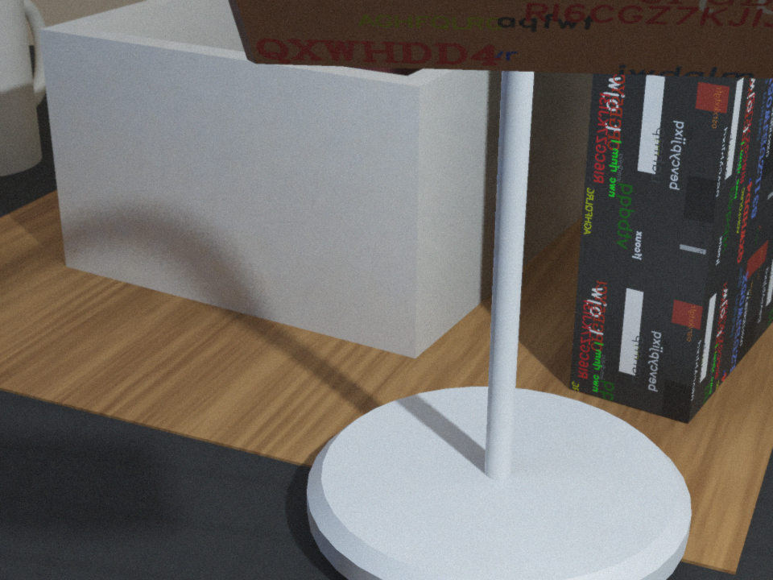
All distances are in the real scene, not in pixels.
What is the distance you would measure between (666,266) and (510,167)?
13.0 centimetres

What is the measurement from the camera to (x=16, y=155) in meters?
0.751

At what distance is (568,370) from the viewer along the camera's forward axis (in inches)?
20.56

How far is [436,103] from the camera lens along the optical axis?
497 mm

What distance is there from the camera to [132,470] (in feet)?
1.485

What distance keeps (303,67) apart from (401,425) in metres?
0.160

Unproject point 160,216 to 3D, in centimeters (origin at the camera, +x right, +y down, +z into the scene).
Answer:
(-10.6, -3.4, 57.6)

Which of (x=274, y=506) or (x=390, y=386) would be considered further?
(x=390, y=386)

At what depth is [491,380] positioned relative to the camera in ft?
1.306

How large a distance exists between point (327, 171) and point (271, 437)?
118mm

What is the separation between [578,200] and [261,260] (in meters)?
0.206

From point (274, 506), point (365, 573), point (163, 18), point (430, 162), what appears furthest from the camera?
point (163, 18)

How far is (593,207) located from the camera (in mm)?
471

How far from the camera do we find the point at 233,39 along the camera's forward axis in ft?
2.245

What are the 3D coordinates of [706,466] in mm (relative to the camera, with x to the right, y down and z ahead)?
(118, 65, 455)

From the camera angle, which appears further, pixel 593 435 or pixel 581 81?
pixel 581 81

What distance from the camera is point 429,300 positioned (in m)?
0.532

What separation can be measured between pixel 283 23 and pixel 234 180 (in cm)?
36.6

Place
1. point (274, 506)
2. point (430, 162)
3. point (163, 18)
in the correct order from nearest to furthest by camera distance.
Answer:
point (274, 506) → point (430, 162) → point (163, 18)

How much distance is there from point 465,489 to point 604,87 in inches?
6.15

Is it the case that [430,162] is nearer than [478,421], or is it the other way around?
[478,421]

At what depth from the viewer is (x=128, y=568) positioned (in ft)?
1.312

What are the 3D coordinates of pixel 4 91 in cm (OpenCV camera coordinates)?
(-22.8, -11.8, 73.2)
